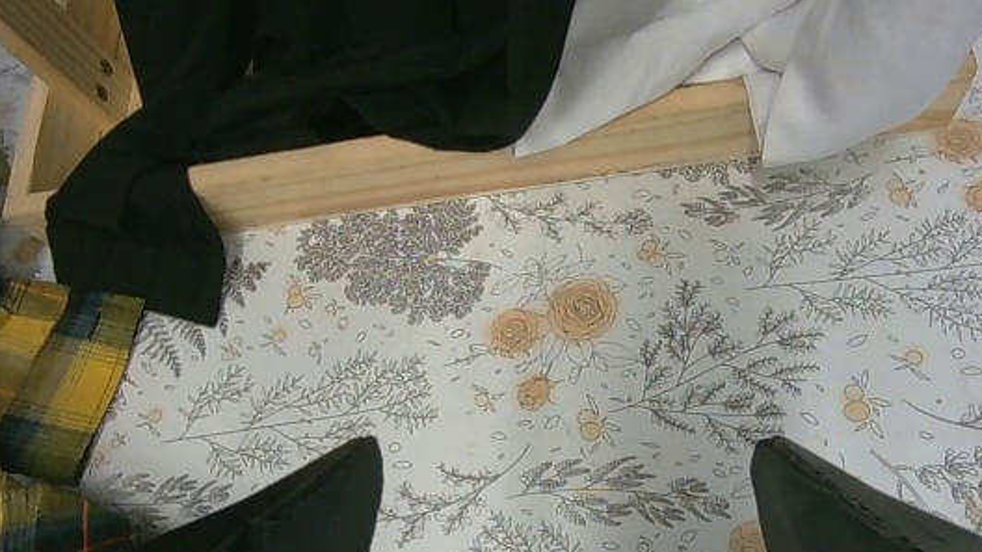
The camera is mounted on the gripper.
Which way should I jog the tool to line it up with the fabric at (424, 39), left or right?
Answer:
left
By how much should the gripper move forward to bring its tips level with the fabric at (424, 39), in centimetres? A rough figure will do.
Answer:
37
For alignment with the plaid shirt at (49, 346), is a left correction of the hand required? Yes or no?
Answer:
Yes.
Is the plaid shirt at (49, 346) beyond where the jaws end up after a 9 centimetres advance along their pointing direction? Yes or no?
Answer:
Yes.
